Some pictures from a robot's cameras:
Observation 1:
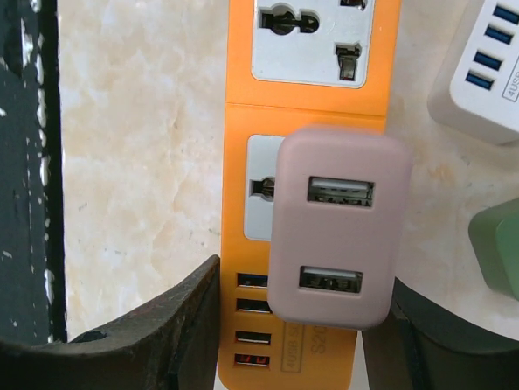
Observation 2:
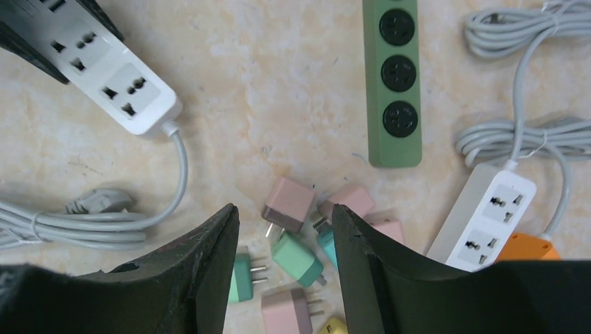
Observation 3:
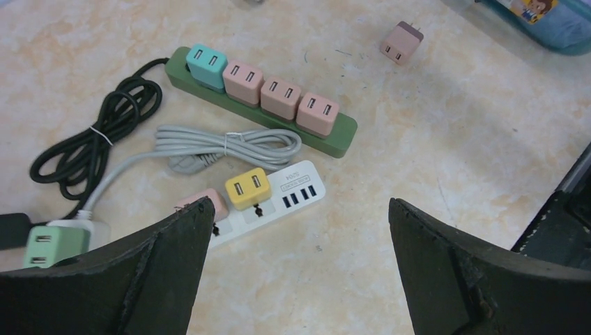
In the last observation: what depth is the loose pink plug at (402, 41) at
I'd estimate 41.1 centimeters.
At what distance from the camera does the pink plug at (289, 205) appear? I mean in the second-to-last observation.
28.8 centimeters from the camera.
